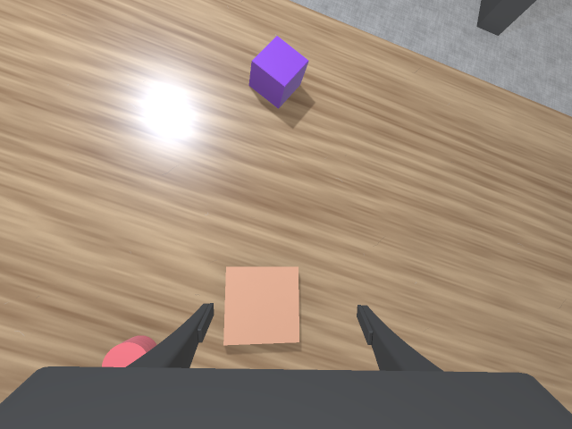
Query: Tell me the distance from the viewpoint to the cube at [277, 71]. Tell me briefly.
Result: It's about 22.7 centimetres away.
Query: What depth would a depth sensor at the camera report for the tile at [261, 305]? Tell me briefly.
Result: It's roughly 21.1 centimetres from the lens.
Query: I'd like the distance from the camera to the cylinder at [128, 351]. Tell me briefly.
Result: Maybe 17.5 centimetres.
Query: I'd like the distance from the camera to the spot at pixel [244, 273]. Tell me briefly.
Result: Somewhere near 21.4 centimetres.
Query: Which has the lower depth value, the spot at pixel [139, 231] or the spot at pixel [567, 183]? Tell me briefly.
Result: Looks like the spot at pixel [139, 231].
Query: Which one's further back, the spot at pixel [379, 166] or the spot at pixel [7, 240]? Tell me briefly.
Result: The spot at pixel [379, 166].
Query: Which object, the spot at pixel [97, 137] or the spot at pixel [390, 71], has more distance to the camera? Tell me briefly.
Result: That's the spot at pixel [390, 71].
